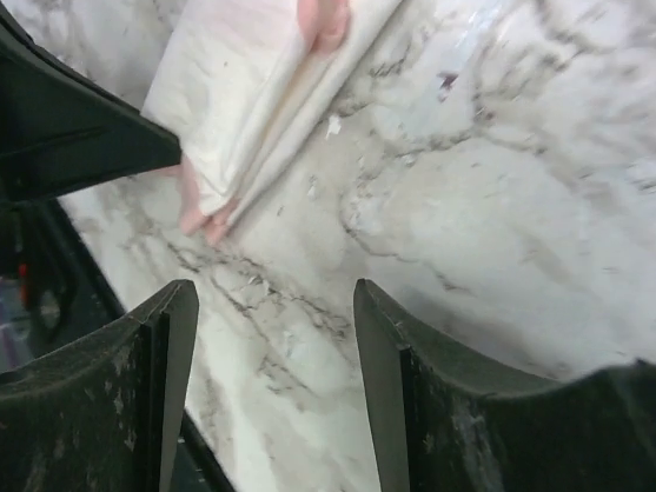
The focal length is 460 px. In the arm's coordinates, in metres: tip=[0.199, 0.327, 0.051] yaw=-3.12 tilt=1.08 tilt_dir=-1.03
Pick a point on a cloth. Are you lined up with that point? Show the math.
Cloth: at (278, 25)
Spot straight below the gripper: (347, 281)
Error right in the picture: about -0.016 m
Error up in the picture: about 0.097 m
Picture right, in the arm's axes = (cos(yaw), sin(yaw)) = (cos(-3.12), sin(-3.12)) = (-1.000, -0.022)
Picture up, in the arm's axes = (-sin(yaw), cos(yaw)) = (0.022, -1.000)
Move = error right * picture right + error up * picture up = -0.016 * (-1.000, -0.022) + 0.097 * (0.022, -1.000) = (0.018, -0.097) m
Target = tip + move = (0.199, 0.327) + (0.018, -0.097) = (0.217, 0.230) m
Length of the move = sqrt(0.018^2 + (-0.097)^2) = 0.099 m
Lined up (within 0.02 m)? 0.099 >= 0.02, so no
